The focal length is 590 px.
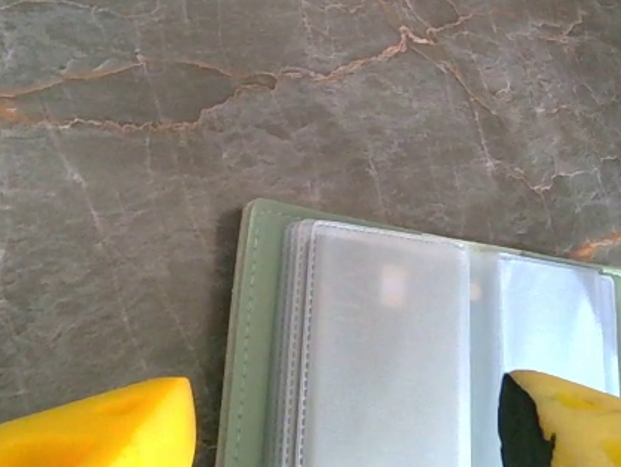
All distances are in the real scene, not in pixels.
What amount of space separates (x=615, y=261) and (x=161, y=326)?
7.11 inches

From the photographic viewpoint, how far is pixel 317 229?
14.8cm

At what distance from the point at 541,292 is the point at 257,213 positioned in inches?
4.04

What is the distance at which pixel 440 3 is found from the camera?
0.199 m

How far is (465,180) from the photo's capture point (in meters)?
0.193

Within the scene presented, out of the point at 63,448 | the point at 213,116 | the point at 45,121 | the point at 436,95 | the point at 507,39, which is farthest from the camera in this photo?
the point at 507,39

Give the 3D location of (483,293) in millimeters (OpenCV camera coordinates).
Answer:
(52, 18, 176)

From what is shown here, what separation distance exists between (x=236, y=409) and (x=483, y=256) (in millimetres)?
88

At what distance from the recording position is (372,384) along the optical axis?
0.493 feet

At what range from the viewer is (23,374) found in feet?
0.404

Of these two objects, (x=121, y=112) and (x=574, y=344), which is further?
(x=574, y=344)

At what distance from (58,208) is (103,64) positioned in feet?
0.119

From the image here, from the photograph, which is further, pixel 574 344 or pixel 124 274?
pixel 574 344

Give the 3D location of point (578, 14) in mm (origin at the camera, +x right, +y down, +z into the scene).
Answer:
(117, -95, 241)

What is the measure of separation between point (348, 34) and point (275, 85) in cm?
3.3

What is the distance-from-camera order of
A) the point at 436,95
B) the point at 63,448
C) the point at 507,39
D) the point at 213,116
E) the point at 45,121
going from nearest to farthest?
the point at 63,448, the point at 45,121, the point at 213,116, the point at 436,95, the point at 507,39

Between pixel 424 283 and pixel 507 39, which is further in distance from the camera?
pixel 507 39

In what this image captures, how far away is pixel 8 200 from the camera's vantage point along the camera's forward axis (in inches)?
4.93

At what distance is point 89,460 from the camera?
0.228 ft

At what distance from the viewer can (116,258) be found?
0.135 m

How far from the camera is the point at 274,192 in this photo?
0.157 m

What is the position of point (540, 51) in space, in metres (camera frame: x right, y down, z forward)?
(0.091, -0.072, 0.223)

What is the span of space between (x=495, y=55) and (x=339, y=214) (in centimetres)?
9.6
